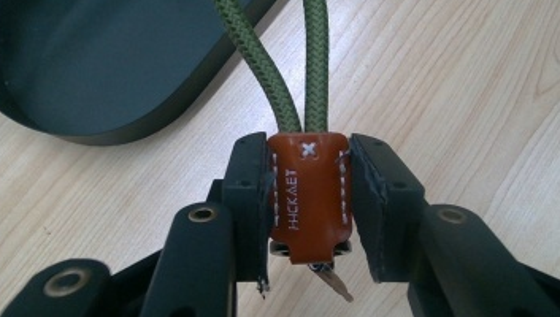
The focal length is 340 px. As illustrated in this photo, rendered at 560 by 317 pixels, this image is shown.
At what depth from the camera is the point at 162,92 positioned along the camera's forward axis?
233 millimetres

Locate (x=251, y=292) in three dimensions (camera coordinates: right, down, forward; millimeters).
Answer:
(-17, 82, 208)

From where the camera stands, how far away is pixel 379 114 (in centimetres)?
22.6

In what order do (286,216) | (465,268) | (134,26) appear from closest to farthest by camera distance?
(465,268)
(286,216)
(134,26)

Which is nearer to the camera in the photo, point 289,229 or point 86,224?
point 289,229

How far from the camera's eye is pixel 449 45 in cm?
23.3

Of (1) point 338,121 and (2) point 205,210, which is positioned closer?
(2) point 205,210

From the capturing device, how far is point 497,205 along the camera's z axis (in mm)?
213

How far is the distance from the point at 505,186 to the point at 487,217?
2.4cm

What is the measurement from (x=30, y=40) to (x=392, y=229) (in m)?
0.276

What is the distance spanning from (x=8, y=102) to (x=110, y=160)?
7.6 cm

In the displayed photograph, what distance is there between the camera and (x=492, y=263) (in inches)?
2.37

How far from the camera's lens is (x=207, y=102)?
23.1cm

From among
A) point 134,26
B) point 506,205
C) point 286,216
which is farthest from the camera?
point 134,26

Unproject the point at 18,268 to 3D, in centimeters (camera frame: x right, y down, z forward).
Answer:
(-16.4, 6.9, 21.4)

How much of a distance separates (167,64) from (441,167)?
19.5 centimetres

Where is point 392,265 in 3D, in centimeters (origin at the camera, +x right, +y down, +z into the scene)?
(2.8, 2.6, 8.3)

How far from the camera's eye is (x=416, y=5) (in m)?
0.239

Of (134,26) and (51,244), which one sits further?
(134,26)

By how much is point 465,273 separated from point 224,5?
0.095 m

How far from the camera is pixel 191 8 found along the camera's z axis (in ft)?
0.798

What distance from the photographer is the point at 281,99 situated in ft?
0.360

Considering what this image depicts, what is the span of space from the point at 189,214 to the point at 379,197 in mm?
45
